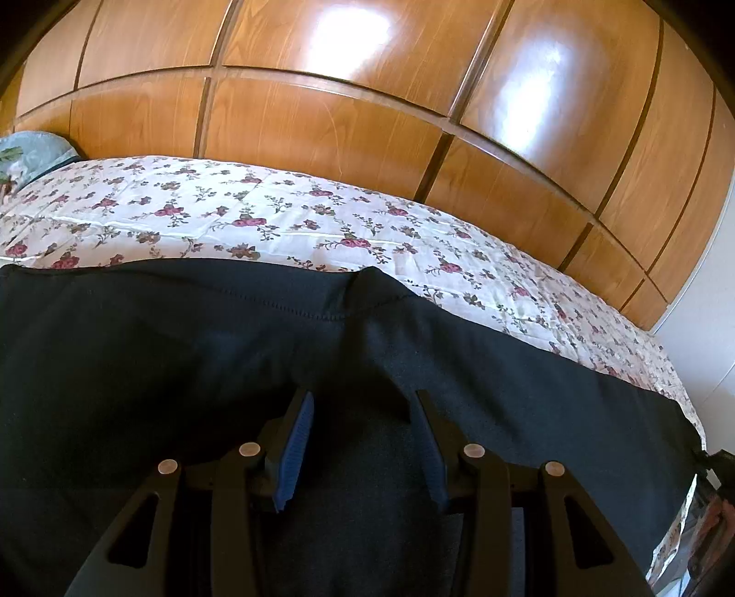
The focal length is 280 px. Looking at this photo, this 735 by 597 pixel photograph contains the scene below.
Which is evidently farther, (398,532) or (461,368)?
(461,368)

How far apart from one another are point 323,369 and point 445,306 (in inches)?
5.27

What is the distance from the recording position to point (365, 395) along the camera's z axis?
13.1 centimetres

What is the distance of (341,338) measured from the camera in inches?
5.94

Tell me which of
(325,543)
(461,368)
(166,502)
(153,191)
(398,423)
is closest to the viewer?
(166,502)

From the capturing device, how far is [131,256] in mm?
160

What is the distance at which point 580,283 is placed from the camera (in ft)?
1.842

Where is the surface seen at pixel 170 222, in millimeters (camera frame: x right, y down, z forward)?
(-174, -89, 204)

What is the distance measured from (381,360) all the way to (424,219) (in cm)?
28.3

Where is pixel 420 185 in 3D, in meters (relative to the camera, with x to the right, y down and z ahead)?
(0.097, -0.224, 0.428)

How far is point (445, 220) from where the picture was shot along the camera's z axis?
15.65 inches

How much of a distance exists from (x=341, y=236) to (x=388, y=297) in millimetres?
111

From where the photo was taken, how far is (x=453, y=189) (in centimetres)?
43.0

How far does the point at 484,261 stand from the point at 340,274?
23.0 centimetres

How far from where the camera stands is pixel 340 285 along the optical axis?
0.175 m

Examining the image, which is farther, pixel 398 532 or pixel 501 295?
pixel 501 295

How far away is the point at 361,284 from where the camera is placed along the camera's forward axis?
0.590ft

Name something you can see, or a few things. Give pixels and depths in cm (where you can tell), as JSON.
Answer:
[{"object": "floral bedsheet", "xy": [276, 216], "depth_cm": 25.6}, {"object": "light blue pillow", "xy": [28, 156]}, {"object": "glossy wooden wardrobe", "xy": [368, 92], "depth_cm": 32.2}]
